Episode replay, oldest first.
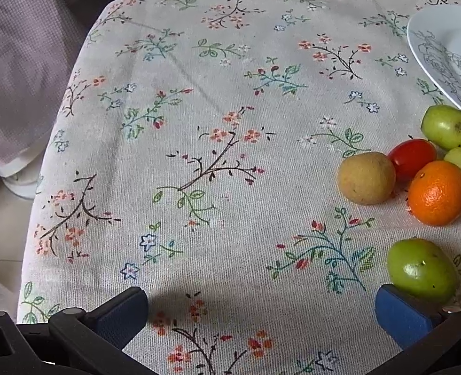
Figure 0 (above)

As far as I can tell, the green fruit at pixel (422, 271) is 12.9 cm from the camera.
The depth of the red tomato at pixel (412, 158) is 16.6 cm.
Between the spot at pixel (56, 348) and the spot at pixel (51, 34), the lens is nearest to the spot at pixel (56, 348).
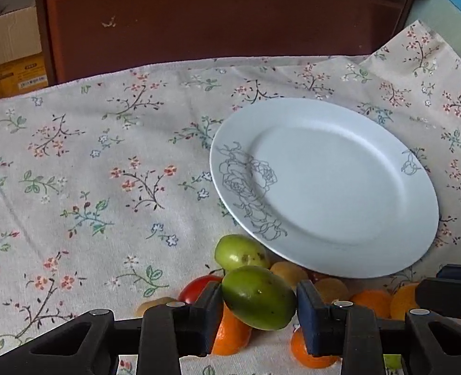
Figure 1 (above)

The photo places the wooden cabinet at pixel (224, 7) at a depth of 33.9 cm.
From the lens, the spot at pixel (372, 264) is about 23.2 cm away.
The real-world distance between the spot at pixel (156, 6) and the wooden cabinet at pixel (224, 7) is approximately 7.2 cm.
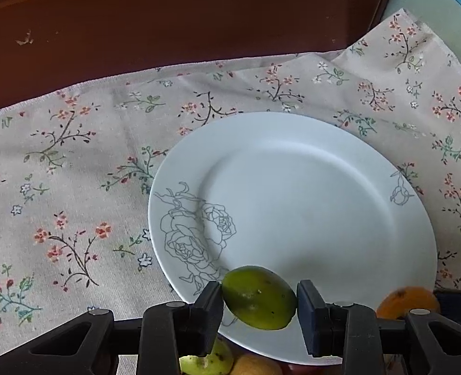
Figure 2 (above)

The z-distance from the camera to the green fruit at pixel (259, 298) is 13.9 cm.
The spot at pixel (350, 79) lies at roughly 36.1 cm from the camera.
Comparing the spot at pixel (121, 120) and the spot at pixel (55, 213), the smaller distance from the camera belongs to the spot at pixel (55, 213).
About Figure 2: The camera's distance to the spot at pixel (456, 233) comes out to 25.3 cm.
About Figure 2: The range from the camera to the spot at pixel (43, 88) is 27.5 cm.
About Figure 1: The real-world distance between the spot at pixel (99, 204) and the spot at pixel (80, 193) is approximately 2.1 cm.
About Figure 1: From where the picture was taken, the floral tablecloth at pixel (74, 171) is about 27.7 cm away.
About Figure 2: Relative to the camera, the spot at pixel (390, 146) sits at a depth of 31.4 cm.
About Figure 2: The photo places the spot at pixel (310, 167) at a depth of 27.4 cm.
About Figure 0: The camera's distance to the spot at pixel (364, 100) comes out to 21.2 cm.
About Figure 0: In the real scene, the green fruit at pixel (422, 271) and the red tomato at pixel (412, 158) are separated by 6.4 cm, point to point.
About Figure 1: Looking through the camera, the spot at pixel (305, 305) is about 11.9 cm away.
